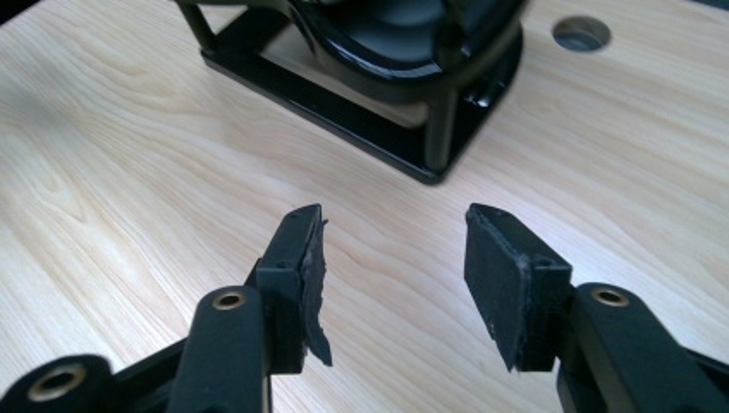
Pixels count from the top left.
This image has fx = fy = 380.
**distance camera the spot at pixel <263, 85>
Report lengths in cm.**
about 33 cm

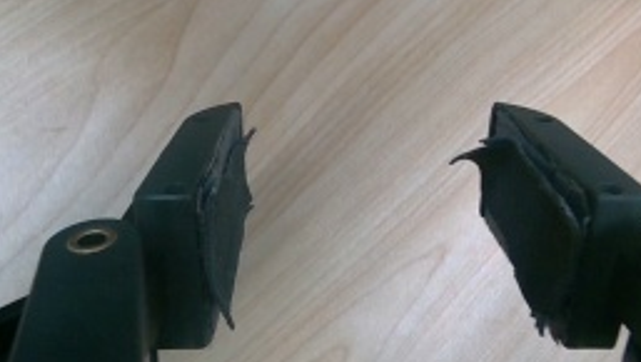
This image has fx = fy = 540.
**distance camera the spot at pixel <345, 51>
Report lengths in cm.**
about 20 cm

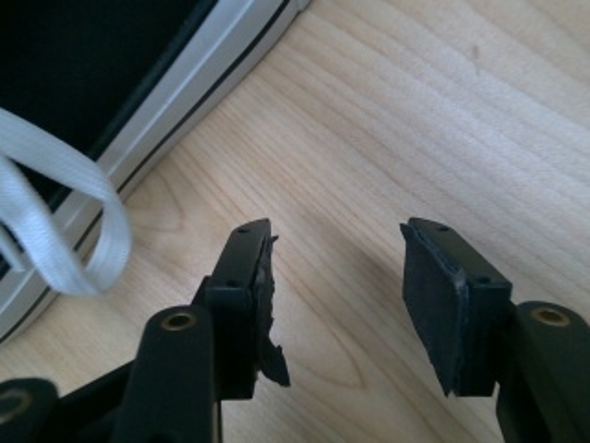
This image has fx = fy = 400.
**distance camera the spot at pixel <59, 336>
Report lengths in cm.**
about 14 cm

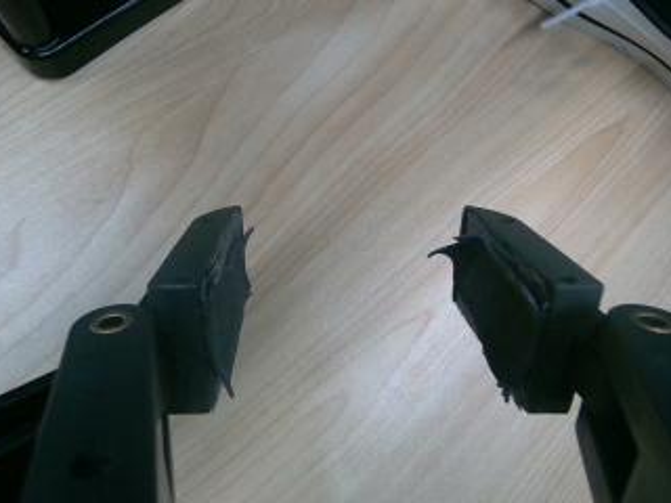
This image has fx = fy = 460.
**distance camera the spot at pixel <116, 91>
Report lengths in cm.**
about 19 cm

